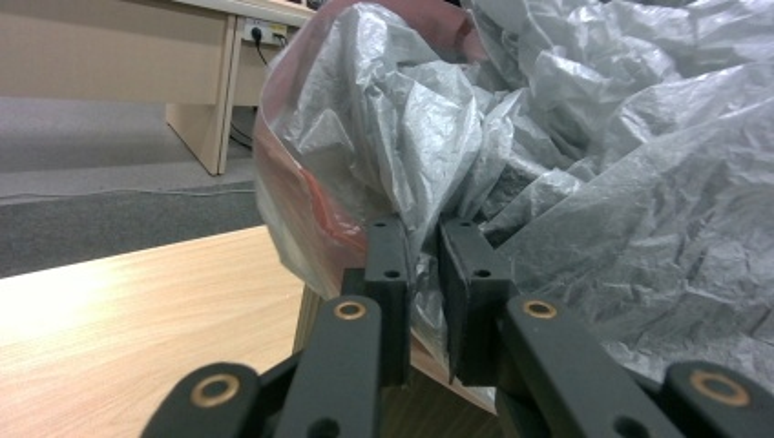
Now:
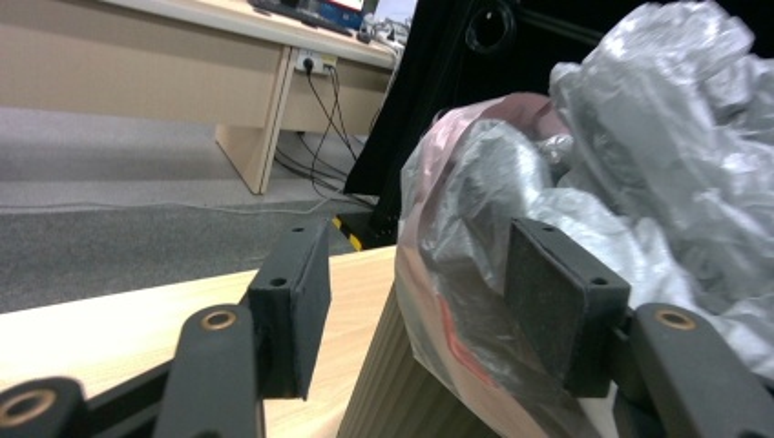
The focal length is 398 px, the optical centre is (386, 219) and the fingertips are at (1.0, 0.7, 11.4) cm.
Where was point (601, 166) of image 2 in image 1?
[503, 60]
